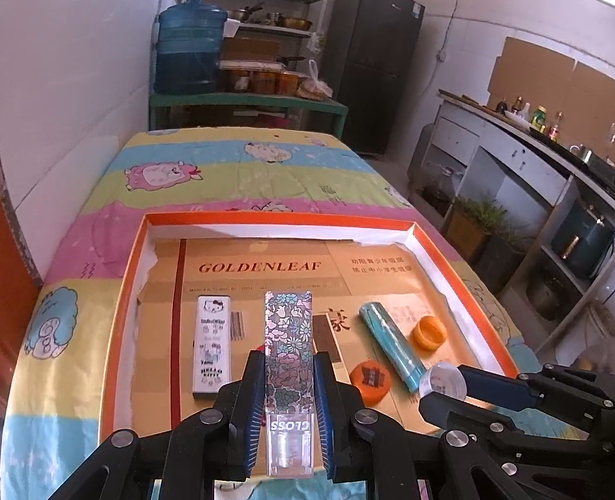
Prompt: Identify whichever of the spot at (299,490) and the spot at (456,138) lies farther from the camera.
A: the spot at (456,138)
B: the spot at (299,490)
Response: A

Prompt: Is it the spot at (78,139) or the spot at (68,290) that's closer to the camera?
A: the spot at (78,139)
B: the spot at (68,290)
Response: B

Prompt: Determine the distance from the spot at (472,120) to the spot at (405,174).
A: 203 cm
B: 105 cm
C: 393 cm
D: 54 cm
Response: B

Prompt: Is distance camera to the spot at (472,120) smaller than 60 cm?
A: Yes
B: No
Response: B

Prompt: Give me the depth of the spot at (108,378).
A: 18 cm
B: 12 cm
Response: B

